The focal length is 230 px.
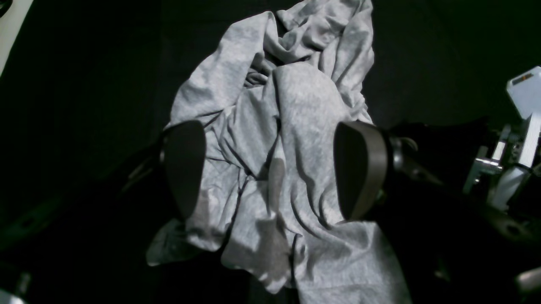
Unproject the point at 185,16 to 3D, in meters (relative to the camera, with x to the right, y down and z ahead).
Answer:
(-0.141, -0.218, 0.359)

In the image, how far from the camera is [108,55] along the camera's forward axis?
1.048ft

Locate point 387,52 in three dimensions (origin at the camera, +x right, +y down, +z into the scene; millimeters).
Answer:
(173, -156, 352)

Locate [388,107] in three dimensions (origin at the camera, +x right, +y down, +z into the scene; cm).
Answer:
(15.4, -6.3, 31.0)

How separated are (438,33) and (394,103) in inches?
6.96

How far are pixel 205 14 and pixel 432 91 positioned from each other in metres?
0.361

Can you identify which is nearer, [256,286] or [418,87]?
[256,286]

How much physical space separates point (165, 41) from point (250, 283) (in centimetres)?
34.2

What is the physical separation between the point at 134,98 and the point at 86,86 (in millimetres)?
67

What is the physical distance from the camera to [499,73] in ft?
1.128

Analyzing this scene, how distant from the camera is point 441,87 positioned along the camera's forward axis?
329 millimetres

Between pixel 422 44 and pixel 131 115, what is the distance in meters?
0.440

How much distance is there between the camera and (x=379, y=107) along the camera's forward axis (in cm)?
31.0

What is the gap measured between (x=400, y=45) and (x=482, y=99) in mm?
141

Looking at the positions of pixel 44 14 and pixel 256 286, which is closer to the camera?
pixel 256 286

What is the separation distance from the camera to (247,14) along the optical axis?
365mm

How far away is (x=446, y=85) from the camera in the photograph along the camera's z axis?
330mm

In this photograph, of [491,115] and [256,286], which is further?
[491,115]

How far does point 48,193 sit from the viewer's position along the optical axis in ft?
0.795

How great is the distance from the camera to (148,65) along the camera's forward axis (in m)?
0.316

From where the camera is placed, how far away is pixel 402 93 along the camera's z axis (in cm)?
32.0
